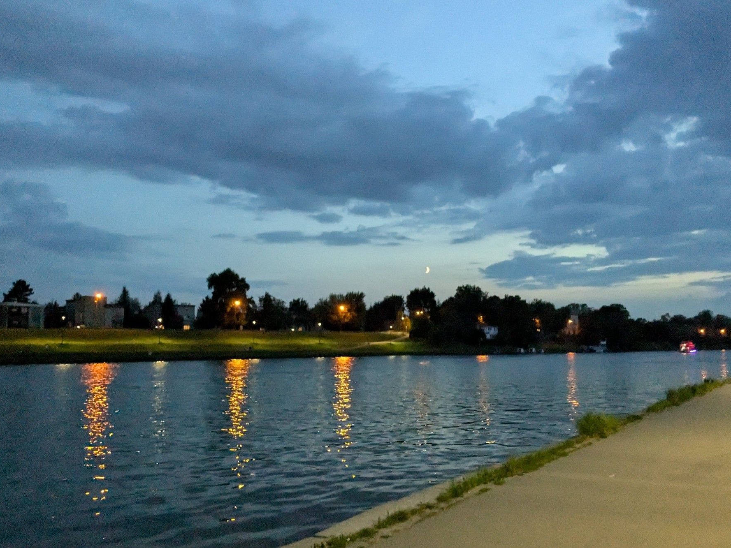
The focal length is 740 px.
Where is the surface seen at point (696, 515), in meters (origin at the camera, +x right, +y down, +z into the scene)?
(4.29, 3.14, 9.56)

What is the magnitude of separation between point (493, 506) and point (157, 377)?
53.8 metres

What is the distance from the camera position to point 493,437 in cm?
2338

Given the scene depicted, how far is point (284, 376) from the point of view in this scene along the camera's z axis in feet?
208

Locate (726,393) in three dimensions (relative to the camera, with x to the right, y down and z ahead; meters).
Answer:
(16.05, 5.33, 32.79)

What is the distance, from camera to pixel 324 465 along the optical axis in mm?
18254

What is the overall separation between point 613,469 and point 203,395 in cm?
3135

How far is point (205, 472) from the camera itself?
17.6 meters

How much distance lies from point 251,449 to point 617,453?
1029 centimetres

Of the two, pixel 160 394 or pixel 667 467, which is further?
pixel 160 394

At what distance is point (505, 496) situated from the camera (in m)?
11.2

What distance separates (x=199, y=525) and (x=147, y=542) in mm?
1109

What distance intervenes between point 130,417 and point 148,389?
55.9 feet

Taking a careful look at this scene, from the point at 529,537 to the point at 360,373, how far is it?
6304 cm

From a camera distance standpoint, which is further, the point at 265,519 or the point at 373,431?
the point at 373,431

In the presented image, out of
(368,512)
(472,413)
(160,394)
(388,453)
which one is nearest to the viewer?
(368,512)

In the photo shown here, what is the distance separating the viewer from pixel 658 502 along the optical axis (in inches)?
412

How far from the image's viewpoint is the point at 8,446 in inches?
878

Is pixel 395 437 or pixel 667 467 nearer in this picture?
pixel 667 467

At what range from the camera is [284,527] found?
12319 millimetres

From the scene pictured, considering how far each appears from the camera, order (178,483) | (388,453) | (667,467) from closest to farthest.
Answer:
(667,467) < (178,483) < (388,453)

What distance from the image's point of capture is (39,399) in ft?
128

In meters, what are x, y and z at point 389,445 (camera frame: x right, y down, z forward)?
(0.70, 5.03, 21.65)
